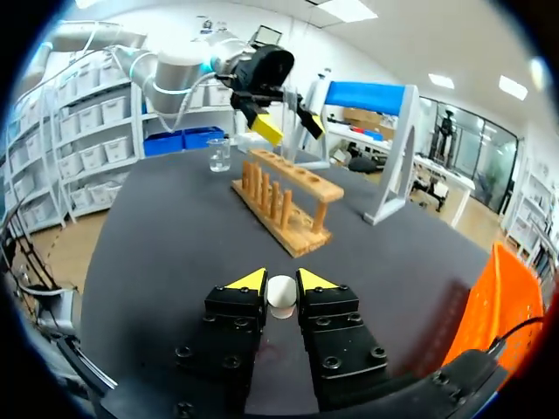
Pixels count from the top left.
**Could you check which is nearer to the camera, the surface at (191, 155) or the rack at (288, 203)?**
the rack at (288, 203)

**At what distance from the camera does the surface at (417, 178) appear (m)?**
2.646 m

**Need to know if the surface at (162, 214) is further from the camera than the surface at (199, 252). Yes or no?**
yes

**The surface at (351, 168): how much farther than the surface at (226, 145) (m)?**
1.080 m

